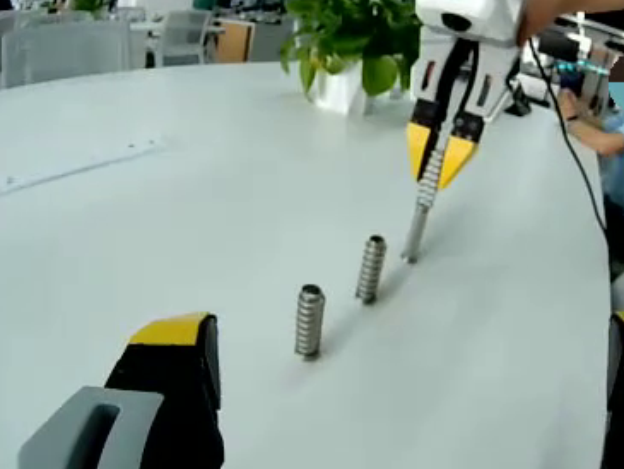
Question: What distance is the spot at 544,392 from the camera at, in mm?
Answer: about 203 millimetres

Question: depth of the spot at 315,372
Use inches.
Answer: about 8.9 inches

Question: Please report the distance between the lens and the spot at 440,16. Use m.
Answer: about 0.204 metres

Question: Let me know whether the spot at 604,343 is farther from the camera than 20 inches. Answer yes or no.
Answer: no

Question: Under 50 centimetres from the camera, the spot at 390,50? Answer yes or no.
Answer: no

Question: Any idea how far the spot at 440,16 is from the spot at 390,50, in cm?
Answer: about 47.4 centimetres

